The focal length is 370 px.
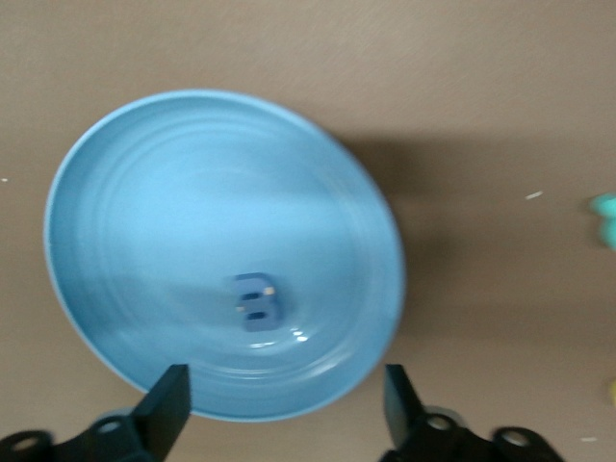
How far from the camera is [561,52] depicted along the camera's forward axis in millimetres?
169

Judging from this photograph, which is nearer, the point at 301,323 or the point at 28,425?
the point at 301,323

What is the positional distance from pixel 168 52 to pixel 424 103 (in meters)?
0.131

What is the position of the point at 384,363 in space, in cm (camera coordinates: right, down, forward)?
(4.7, 8.2, 23.9)

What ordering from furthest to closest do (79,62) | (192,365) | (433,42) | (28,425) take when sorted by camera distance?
(28,425)
(192,365)
(79,62)
(433,42)

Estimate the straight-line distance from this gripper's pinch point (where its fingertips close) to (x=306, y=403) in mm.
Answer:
76

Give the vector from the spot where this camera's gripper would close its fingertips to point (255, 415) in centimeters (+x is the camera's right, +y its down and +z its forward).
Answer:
(-2.5, 5.2, 7.0)

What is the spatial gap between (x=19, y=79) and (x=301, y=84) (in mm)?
155

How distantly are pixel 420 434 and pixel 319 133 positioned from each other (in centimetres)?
12.3

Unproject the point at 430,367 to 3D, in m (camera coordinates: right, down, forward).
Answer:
(0.076, 0.084, 0.236)

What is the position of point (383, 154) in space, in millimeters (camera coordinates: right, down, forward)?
(38, -42, 193)

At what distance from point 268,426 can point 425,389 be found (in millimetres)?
117

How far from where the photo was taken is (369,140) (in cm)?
19.1

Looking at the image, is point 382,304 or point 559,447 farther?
point 559,447

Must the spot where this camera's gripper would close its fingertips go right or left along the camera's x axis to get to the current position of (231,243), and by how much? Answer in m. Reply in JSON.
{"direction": "left", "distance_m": 0.036}

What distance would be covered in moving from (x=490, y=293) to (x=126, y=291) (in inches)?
8.66

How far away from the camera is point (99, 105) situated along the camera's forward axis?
201mm

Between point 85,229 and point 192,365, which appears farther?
point 192,365

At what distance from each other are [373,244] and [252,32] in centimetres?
12.1

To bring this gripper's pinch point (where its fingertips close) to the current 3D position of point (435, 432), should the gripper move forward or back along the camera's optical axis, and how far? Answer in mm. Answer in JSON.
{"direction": "back", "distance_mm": 61}

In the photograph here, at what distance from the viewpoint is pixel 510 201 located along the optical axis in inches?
7.65

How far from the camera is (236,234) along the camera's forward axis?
21.4 cm

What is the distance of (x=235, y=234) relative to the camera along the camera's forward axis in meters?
0.214

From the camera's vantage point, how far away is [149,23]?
0.603 feet

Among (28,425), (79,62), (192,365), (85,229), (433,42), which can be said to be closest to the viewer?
(433,42)

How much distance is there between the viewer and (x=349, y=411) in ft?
0.840

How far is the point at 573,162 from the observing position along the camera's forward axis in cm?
18.4
